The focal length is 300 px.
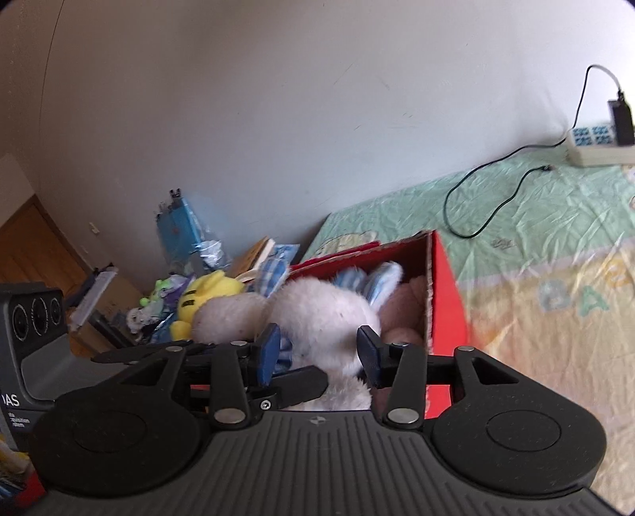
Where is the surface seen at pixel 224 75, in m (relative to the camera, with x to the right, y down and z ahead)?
(-0.216, -0.414, 0.555)

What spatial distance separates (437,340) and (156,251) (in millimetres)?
1303

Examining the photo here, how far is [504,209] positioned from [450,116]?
0.700 feet

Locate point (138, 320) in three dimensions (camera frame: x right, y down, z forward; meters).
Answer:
(-0.663, 0.228, 0.922)

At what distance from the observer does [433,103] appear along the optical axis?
1.516 ft

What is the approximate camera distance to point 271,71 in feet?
1.716

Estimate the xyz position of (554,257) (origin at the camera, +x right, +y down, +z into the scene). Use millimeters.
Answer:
(271, 0, 262)

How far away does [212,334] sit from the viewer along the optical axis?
0.698 ft

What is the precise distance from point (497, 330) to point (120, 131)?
3.699 feet

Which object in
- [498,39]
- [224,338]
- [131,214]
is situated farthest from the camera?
[131,214]

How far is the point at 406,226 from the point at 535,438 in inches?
18.78

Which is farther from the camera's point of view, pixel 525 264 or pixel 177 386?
pixel 525 264

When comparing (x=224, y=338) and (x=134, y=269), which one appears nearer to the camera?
(x=224, y=338)

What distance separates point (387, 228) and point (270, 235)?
1.395 feet

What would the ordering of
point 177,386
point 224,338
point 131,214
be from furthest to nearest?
point 131,214, point 224,338, point 177,386

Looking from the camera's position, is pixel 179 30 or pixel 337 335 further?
pixel 179 30

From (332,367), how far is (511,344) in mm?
197

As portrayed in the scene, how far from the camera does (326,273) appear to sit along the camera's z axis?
0.290 meters

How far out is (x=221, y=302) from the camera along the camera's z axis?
8.73 inches

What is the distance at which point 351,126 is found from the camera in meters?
0.556

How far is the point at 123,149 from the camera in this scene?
2.737 ft

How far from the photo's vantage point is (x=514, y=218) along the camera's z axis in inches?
13.69

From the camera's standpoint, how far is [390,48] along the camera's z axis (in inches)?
16.56
